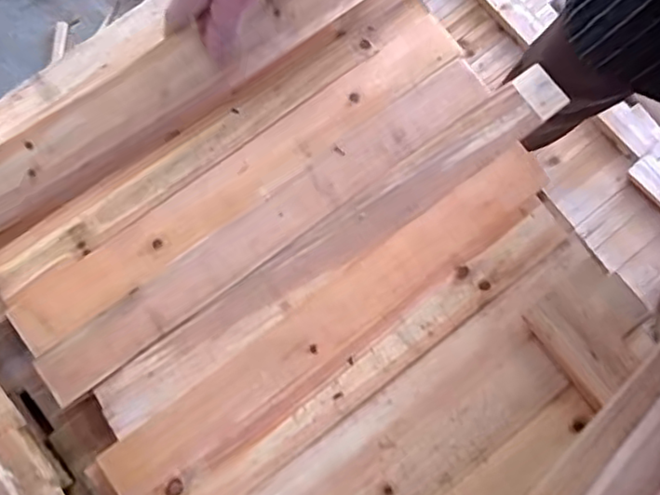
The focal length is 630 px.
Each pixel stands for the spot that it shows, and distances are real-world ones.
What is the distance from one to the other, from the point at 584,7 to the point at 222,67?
1.226 feet

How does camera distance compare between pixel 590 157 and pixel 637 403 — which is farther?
pixel 590 157

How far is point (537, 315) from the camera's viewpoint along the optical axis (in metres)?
0.571

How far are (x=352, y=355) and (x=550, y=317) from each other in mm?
181

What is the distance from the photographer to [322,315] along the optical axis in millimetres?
581

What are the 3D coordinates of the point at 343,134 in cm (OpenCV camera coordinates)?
(1.3, -11.0, 61.3)

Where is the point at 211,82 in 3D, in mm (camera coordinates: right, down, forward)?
(-111, -155, 593)

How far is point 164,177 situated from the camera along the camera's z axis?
598 mm

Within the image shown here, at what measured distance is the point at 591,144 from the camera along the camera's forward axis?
115.4 cm

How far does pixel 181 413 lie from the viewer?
1.832 feet

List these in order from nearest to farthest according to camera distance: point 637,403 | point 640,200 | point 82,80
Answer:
point 637,403, point 82,80, point 640,200

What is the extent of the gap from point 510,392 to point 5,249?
0.478m

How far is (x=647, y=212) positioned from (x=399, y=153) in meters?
0.731

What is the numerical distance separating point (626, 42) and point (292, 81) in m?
0.335

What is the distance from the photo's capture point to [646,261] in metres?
1.117

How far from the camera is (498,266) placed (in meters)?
0.595

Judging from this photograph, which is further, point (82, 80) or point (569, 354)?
point (82, 80)

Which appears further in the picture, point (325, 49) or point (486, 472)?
point (325, 49)

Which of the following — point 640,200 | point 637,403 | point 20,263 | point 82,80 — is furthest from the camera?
point 640,200

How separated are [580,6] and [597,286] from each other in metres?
0.292

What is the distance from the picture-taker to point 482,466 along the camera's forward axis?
556 mm

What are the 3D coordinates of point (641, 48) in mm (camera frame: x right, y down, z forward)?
(312, -199, 633)

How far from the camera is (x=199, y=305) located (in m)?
0.580
